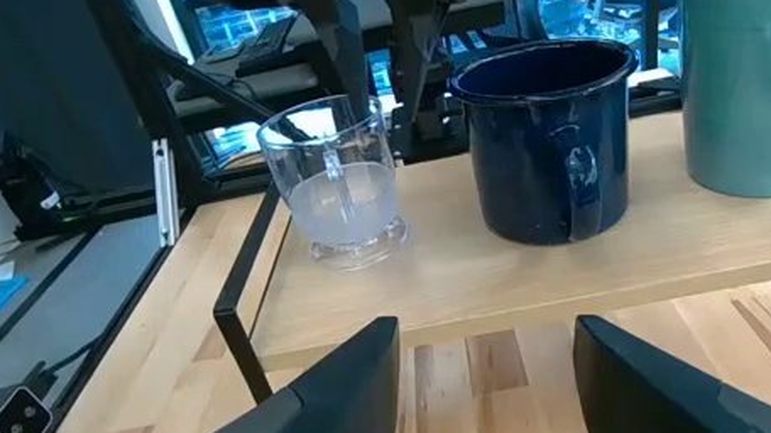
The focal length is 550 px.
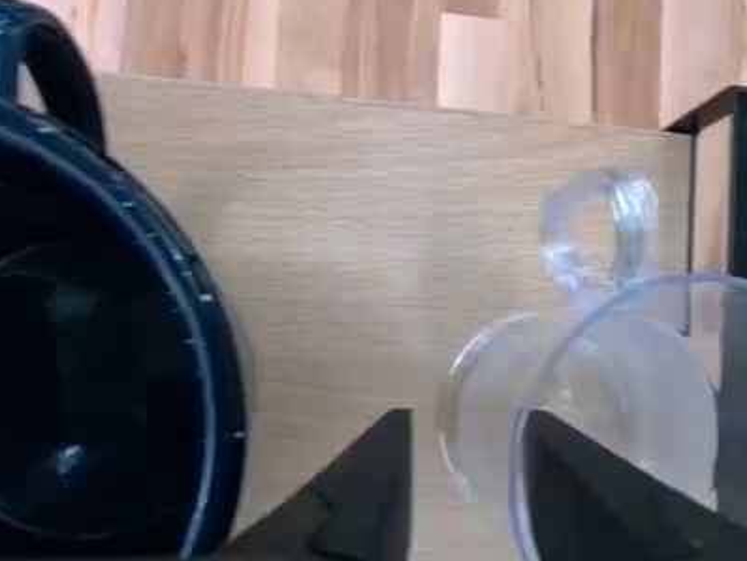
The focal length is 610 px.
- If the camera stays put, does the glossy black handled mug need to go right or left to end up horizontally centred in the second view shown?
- right
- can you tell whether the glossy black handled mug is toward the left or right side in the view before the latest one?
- right
